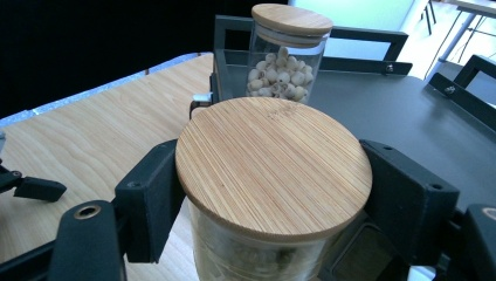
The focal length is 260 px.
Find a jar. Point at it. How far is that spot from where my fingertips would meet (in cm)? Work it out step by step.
Where the fingertips would meet: at (267, 154), depth ≈ 11.2 cm
Jar: at (291, 29), depth ≈ 18.3 cm
Forward = object depth - fingertip depth = 18.3 - 11.2 = 7.1 cm
Right of the fingertips ≈ 2.3 cm
Down from the fingertips ≈ -8.6 cm
Straight-line distance = sqrt(forward^2 + right^2 + down^2) = sqrt(7.1^2 + 2.3^2 + (-8.6)^2) = 11.4 cm
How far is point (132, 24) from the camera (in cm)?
113.0
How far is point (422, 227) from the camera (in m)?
0.067
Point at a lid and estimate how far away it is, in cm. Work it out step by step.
Position in the image: (274, 172)
Edges: (177, 148), (369, 191)
Size in the image = sqrt((369 - 177)^2 + (191 - 148)^2) = 197 px
Physical size ≈ 6.1 cm
Distance from the camera = focal length * physical size / size in the image = 260 * 6.1 / 197 = 8.1 cm
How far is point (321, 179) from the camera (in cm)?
7.7
